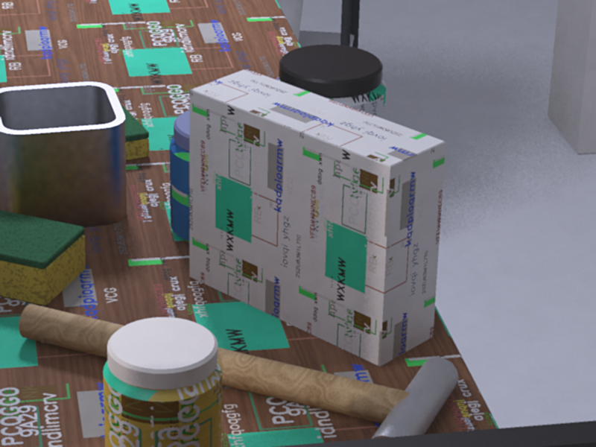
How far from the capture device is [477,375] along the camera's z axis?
2.891 meters

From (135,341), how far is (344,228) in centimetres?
21.7

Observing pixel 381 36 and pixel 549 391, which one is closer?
pixel 549 391

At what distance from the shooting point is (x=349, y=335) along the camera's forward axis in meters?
1.314

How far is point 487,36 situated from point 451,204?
37.10 inches

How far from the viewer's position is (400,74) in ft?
13.296

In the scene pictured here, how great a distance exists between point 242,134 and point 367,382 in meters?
0.213

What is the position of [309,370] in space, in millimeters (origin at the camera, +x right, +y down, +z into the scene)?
(8, 101, 1246)

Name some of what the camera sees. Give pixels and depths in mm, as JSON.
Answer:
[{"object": "jar", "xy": [162, 386], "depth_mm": 1099}, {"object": "box", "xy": [315, 213], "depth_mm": 1297}]

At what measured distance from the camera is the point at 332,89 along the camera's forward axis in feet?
4.551

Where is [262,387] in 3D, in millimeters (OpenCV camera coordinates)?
(-24, 113, 1250)

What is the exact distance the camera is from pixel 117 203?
4.903ft

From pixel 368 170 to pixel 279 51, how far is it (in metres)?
0.638

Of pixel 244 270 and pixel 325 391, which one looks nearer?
pixel 325 391

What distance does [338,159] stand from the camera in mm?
1264

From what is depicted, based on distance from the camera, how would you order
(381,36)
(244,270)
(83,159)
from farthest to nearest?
1. (381,36)
2. (83,159)
3. (244,270)

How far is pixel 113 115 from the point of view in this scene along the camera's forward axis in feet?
4.911

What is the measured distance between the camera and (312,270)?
1.318m
